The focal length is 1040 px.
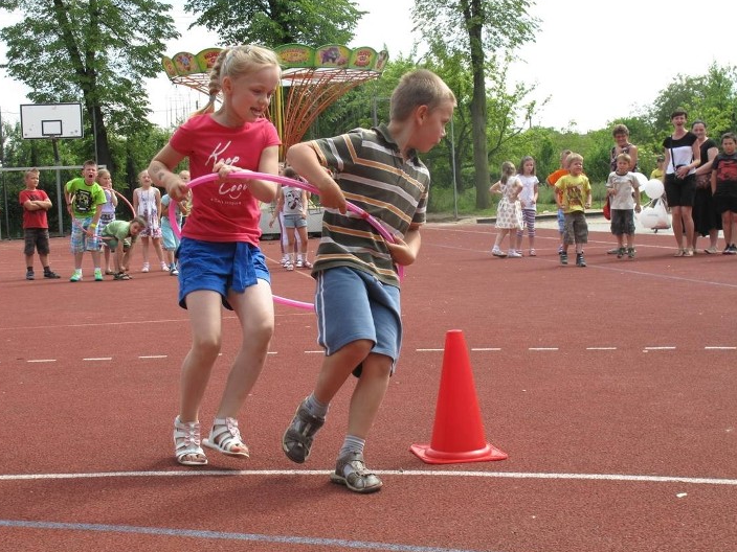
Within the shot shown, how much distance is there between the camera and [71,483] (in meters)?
4.66

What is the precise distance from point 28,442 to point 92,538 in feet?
5.99

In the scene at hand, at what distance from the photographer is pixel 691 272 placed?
47.3ft

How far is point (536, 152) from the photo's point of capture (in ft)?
251

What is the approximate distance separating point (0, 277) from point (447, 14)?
32642 millimetres

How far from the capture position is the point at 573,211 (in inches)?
655

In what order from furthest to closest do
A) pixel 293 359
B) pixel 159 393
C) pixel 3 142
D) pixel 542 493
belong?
pixel 3 142
pixel 293 359
pixel 159 393
pixel 542 493

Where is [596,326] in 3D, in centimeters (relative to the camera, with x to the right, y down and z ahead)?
(206, 46, 943)

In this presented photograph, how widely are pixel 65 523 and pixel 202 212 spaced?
5.31ft

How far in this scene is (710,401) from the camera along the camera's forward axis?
237 inches

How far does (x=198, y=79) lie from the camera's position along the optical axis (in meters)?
29.9

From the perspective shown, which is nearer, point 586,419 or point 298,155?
point 298,155

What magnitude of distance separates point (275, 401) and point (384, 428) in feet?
3.39

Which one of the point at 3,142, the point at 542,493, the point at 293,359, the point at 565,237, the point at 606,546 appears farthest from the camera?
the point at 3,142

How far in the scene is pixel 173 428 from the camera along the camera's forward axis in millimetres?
5755

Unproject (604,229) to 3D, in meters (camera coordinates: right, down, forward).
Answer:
(6.49, -1.28, 28.62)

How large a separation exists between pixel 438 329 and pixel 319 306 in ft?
16.9

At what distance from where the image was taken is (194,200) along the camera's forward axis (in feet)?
16.3

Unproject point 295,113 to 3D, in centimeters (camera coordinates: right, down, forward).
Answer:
(-223, -499, 3168)

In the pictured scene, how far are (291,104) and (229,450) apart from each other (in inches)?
1089

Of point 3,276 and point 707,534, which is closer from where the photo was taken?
point 707,534

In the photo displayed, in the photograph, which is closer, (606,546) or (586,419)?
(606,546)

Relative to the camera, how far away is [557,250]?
20.9m
